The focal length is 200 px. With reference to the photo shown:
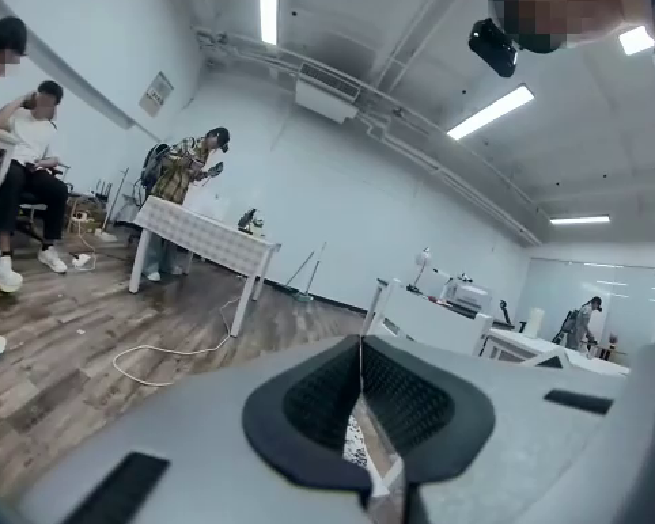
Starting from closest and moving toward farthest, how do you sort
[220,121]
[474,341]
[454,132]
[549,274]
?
[474,341], [454,132], [220,121], [549,274]

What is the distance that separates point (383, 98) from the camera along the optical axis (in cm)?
251.1

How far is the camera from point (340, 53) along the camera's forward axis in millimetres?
2055

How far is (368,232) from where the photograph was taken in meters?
3.396

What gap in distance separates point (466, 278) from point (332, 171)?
101.64 inches

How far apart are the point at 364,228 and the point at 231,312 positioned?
7.826 ft

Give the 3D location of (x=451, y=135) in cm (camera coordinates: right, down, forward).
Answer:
(162.3, -169.1, 209.0)

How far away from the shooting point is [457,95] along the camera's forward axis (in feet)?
6.814

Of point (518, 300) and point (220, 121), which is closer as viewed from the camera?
point (220, 121)

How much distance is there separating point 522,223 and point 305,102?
573.7 centimetres

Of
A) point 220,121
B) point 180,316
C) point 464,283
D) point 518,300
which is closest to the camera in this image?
point 180,316

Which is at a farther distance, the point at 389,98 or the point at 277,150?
the point at 277,150

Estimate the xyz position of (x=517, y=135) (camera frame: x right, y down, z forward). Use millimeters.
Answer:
(3120, -2093, 2129)

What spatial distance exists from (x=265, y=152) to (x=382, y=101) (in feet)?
6.698

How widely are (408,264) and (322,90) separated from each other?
319.3 centimetres

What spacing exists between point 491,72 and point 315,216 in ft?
10.880

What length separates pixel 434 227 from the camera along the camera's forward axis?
355.9 cm

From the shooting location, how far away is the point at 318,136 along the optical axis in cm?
307.1

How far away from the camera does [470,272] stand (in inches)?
149.52

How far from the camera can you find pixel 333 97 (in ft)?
7.730

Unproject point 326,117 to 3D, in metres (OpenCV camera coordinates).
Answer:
(-0.083, -2.480, 3.034)

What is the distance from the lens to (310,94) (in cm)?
243.1
